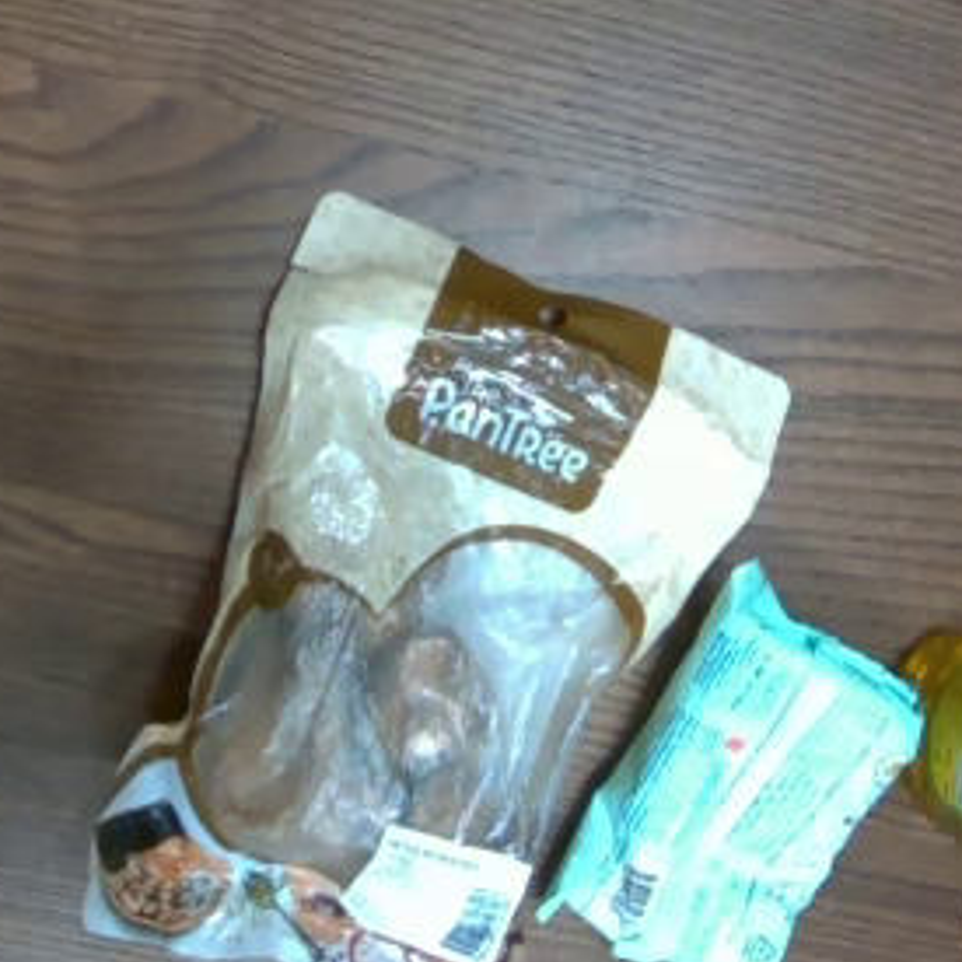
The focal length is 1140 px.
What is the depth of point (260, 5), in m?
0.335
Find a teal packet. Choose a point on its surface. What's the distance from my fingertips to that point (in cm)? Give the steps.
Where the fingertips would meet: pixel (363, 888), depth ≈ 9.5 cm
Teal packet: pixel (767, 757), depth ≈ 33.9 cm
Ahead = object depth − fingertip depth = 33.9 − 9.5 = 24.4 cm
Right of the fingertips ≈ 11.8 cm
Down from the fingertips ≈ 4.7 cm
Straight-line distance = √(ahead² + right² + down²) = √(24.4² + 11.8² + 4.7²) = 27.5 cm
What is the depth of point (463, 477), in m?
0.336
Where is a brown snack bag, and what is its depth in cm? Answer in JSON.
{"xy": [512, 442], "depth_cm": 33.7}
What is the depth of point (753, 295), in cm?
35.4
